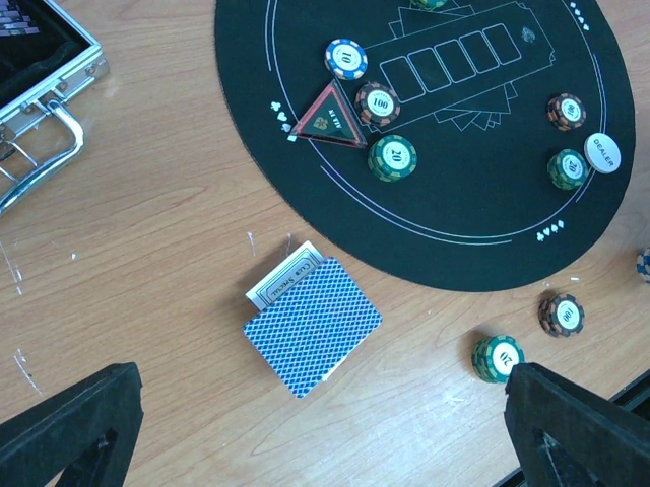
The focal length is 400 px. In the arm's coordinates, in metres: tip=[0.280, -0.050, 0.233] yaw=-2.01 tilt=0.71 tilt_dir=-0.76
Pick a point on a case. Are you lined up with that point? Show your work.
Case: pixel (51, 60)
Where the gripper would land if it went straight down: (247, 354)
Gap right in the image ≈ -0.150 m
Gap up in the image ≈ 0.202 m
Image right, in the arm's axes = (cos(yaw), sin(yaw)) = (cos(-2.01), sin(-2.01)) = (-0.425, -0.905)
Image up, in the arm's axes = (-sin(yaw), cos(yaw)) = (0.905, -0.425)
Move = gap right × image right + gap up × image up = -0.150 × (-0.425, -0.905) + 0.202 × (0.905, -0.425) = (0.247, 0.050) m
New position = tip + move = (0.280, -0.050) + (0.247, 0.050) = (0.527, 0.000) m
Distance to move = √(0.247² + 0.050²) = 0.252 m
Lined up (within 0.02 m)? 0.252 ≥ 0.02, so no
